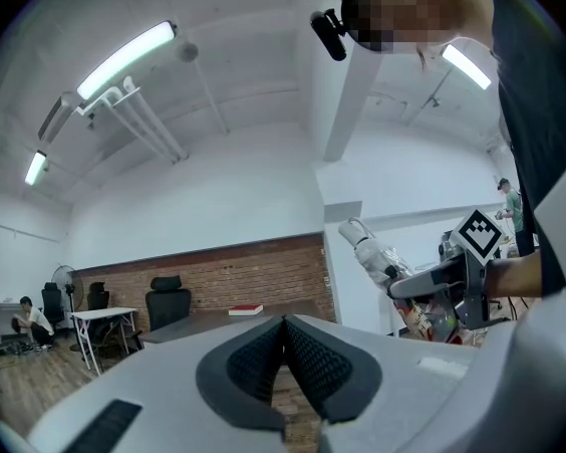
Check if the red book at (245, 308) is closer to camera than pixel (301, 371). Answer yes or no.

No.

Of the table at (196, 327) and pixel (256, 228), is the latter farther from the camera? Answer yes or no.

Yes.

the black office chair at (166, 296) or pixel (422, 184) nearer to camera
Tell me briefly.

The black office chair at (166, 296) is nearer.

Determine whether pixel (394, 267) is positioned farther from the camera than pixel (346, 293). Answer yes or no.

No.

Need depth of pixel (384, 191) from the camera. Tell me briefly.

Depth: 165 cm.

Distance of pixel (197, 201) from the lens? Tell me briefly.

177 cm, roughly.

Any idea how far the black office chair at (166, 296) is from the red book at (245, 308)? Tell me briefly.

It's about 98 cm.

